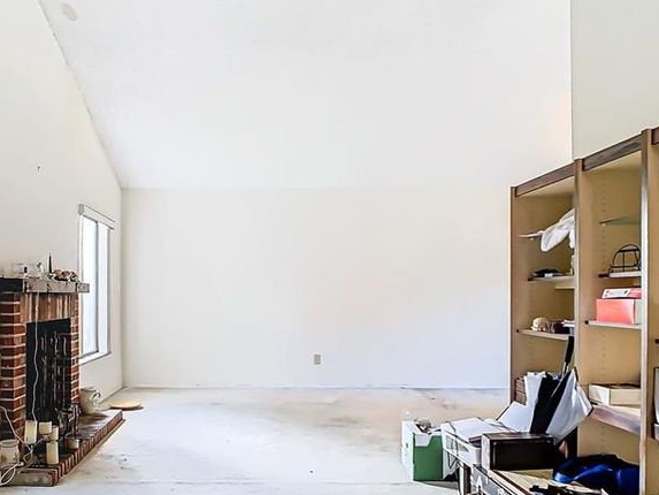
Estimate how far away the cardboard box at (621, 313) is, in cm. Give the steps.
Edge pixels: (595, 311), (642, 312)
Real size ≈ 21.9 cm
Apparent size = √((642 − 595)² + (312 − 311)²) = 47 px
Focal length ≈ 660 px
Distance from the camera = focal length × real size ÷ apparent size = 660 × 21.9 ÷ 47 = 307.5 cm
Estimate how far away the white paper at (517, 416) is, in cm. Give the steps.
Edge pixels: (497, 418), (529, 430)
Real size ≈ 18.7 cm
Apparent size = √((529 − 497)² + (430 − 418)²) = 34 px
Distance from the camera = focal length × real size ÷ apparent size = 660 × 18.7 ÷ 34 = 363.0 cm
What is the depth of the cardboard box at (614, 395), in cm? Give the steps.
Edge pixels: (587, 394), (641, 394)
Real size ≈ 24.7 cm
Apparent size = 641 − 587 = 54 px
Distance from the camera = focal length × real size ÷ apparent size = 660 × 24.7 ÷ 54 = 301.9 cm
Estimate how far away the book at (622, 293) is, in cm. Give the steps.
Edge pixels: (602, 294), (642, 293)
Real size ≈ 18.7 cm
Apparent size = √((642 − 602)² + (294 − 293)²) = 40 px
Distance from the camera = focal length × real size ÷ apparent size = 660 × 18.7 ÷ 40 = 308.6 cm
